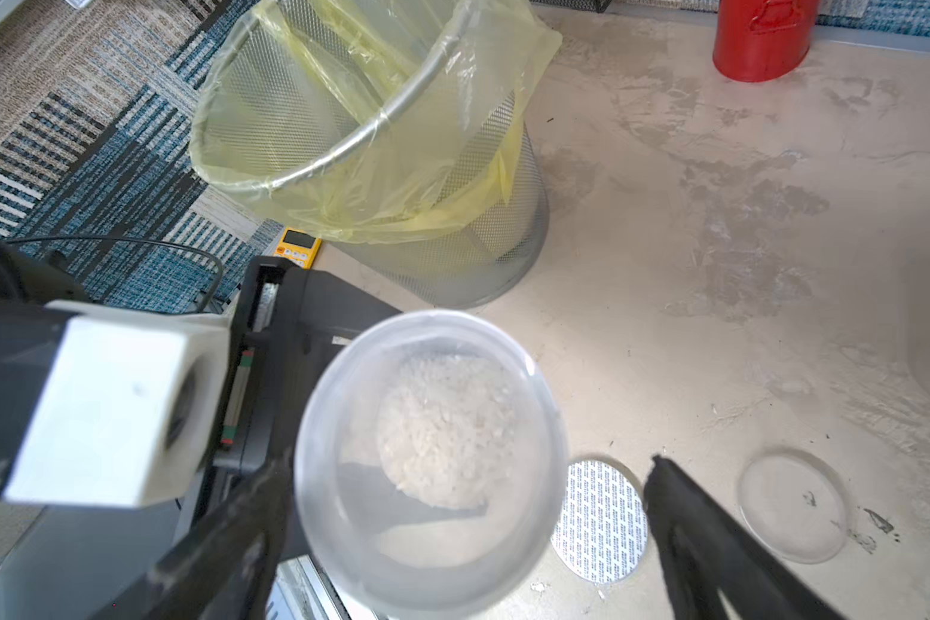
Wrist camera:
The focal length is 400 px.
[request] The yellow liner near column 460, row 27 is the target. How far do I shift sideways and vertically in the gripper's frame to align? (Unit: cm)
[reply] Shift 0.7 centimetres left and 9.5 centimetres up.
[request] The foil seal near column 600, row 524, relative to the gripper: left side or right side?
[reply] That's right.
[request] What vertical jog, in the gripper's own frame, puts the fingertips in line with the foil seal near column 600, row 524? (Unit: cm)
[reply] It's 25.1 centimetres down in the gripper's frame.
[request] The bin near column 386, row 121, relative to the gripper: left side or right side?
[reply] That's left.
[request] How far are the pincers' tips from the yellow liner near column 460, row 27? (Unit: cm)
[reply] 22.5 centimetres.
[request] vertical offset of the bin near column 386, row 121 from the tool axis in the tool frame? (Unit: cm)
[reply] You'd move 5.0 centimetres up.
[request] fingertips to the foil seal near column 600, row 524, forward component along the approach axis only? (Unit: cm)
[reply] Approx. 14.9 centimetres.
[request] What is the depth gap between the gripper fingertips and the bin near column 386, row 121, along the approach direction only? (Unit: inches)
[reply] Around 6.9 inches forward.
